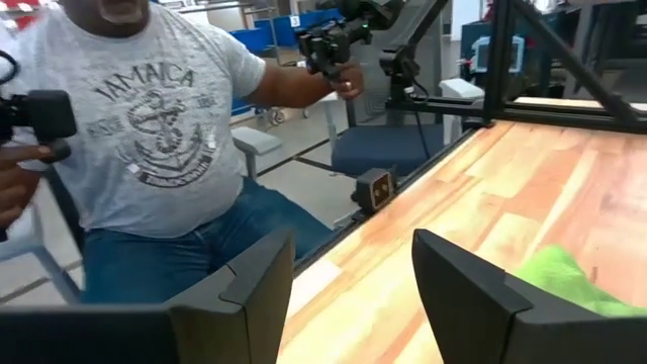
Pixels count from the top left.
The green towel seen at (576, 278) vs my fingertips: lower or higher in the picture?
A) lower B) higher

A

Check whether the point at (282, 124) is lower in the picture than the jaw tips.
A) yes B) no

B

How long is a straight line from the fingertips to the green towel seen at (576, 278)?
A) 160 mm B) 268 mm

B

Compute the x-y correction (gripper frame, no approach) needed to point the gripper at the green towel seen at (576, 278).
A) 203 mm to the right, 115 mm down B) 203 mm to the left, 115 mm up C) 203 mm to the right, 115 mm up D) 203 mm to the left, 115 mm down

A

